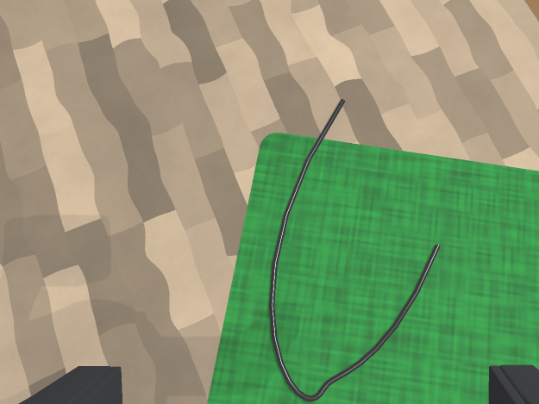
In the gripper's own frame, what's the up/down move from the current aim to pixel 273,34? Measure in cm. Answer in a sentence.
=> According to the wrist camera, pixel 273,34 sits relative to the claw's center line at 15.8 cm up.
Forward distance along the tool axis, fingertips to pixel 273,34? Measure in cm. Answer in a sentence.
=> The fingertips would draw even with pixel 273,34 after a forward move of 32.5 cm.
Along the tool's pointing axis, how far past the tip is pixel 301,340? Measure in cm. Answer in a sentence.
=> The approach depth from the fingertips to pixel 301,340 is about 22.5 cm.
